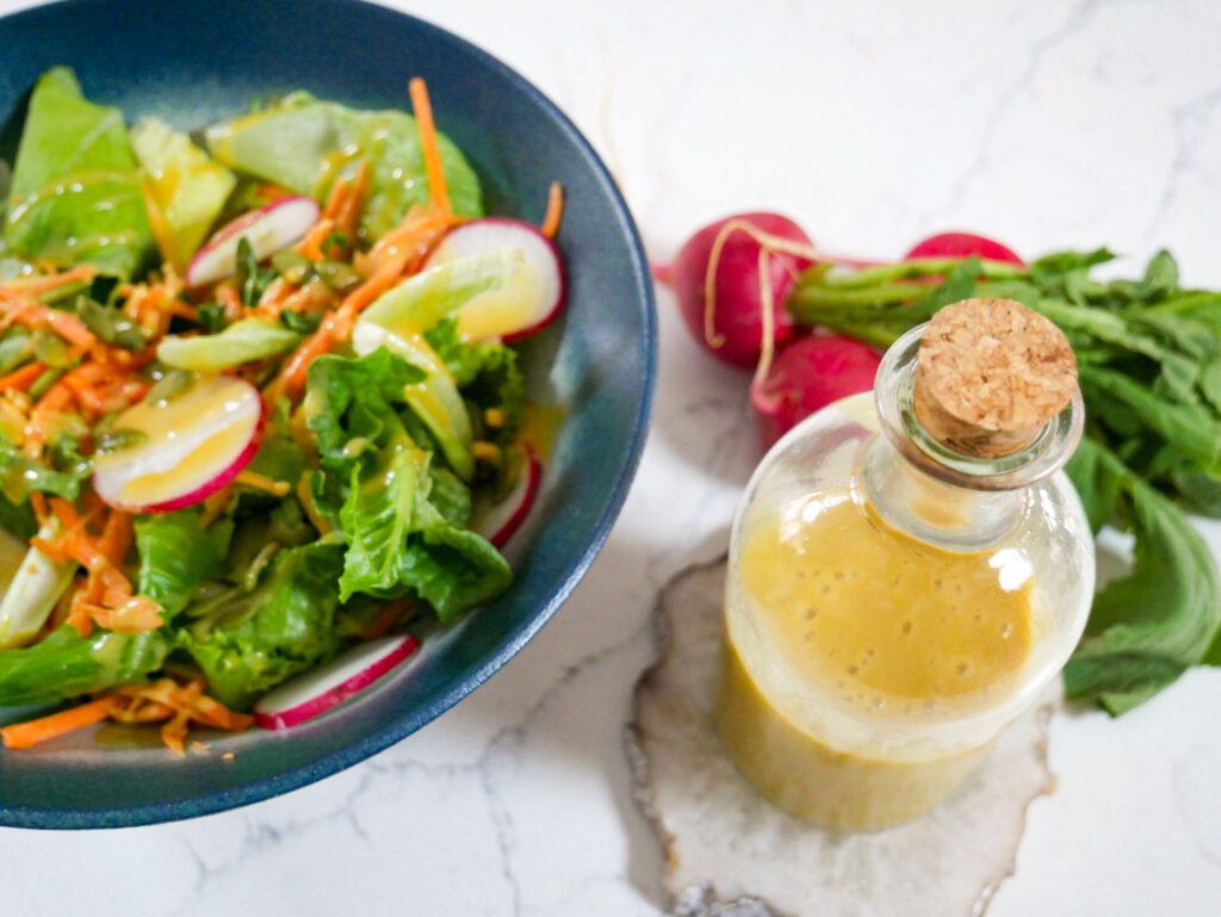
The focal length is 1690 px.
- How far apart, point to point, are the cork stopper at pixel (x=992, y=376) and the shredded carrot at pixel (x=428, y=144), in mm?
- 152 mm
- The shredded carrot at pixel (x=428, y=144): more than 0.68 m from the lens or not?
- no
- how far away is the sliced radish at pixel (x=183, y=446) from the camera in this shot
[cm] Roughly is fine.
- 33 cm
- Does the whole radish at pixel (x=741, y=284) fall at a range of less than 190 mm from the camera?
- no
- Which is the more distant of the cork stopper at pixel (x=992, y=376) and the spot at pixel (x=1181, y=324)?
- the spot at pixel (x=1181, y=324)
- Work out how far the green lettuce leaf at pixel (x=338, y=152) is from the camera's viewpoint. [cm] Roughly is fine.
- 37 cm
